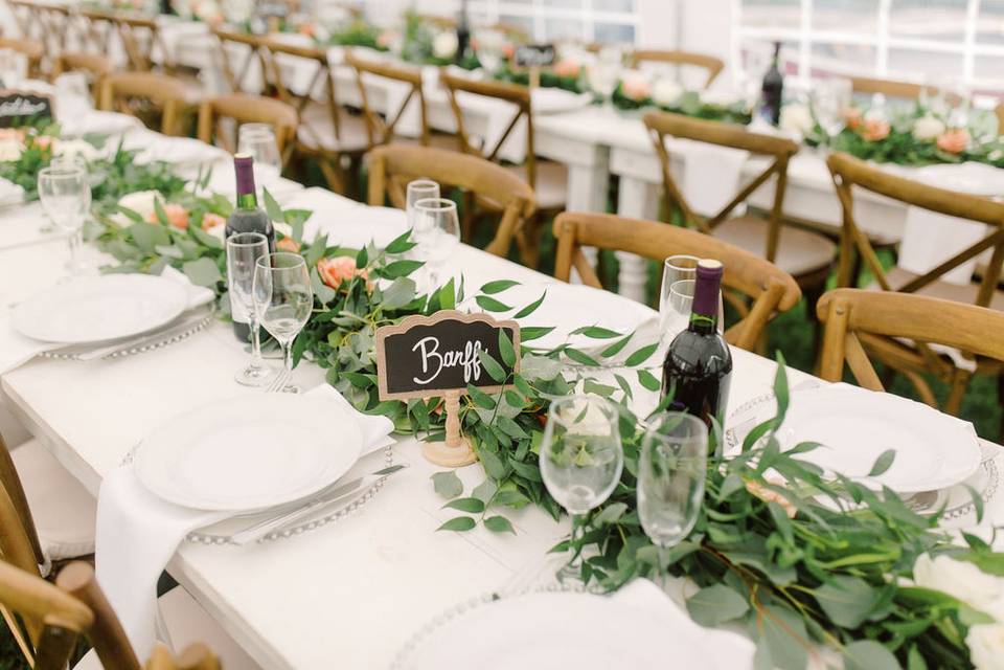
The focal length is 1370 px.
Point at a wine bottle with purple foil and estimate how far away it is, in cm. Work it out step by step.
Location: (700, 354)
Endpoints: (708, 260), (716, 448)
Apparent span = √((716 − 708)² + (448 − 260)²) = 188 px
Physical span ≈ 20.9 cm
Distance from the camera = focal length × physical span / apparent span = 1370 × 20.9 / 188 = 152.3 cm
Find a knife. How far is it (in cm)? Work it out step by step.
Location: (314, 507)
Endpoints: (230, 540), (404, 467)
Apparent span = √((404 − 230)² + (540 − 467)²) = 189 px
Physical span ≈ 20.7 cm
Distance from the camera = focal length × physical span / apparent span = 1370 × 20.7 / 189 = 150.0 cm
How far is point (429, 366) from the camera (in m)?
1.570
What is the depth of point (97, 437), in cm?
165.5
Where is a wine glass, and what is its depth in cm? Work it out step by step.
Location: (582, 460)
Endpoints: (573, 577), (586, 397)
Apparent span = √((586 − 573)² + (577 − 397)²) = 180 px
Physical span ≈ 17.8 cm
Distance from the camera = focal length × physical span / apparent span = 1370 × 17.8 / 180 = 135.5 cm
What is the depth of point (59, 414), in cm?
170.5
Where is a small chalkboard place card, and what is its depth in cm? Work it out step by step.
Location: (441, 369)
Endpoints: (433, 461), (448, 310)
Apparent span = √((448 − 433)² + (461 − 310)²) = 152 px
Physical span ≈ 17.4 cm
Distance from the camera = focal length × physical span / apparent span = 1370 × 17.4 / 152 = 156.8 cm
